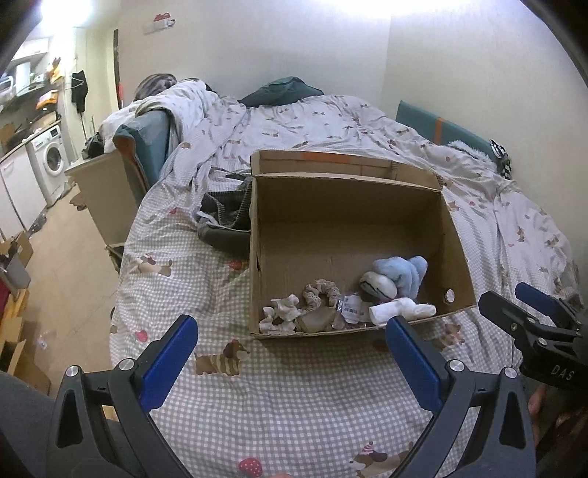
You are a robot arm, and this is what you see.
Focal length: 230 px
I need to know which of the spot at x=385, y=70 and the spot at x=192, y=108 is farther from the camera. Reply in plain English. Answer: The spot at x=385, y=70 is farther.
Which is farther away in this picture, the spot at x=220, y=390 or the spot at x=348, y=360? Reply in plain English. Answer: The spot at x=348, y=360 is more distant.
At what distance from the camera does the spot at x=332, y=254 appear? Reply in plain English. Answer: Approximately 34 centimetres.
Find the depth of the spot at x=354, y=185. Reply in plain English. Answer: Depth: 28 centimetres.
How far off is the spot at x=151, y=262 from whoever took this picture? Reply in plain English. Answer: Looks like 34 centimetres.
